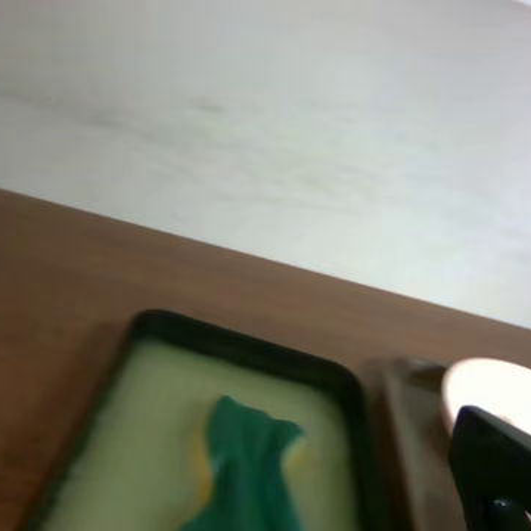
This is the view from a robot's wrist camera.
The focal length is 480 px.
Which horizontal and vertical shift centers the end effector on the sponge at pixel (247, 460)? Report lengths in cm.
right 1.8 centimeters / down 16.4 centimeters
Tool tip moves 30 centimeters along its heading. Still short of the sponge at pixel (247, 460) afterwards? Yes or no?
no
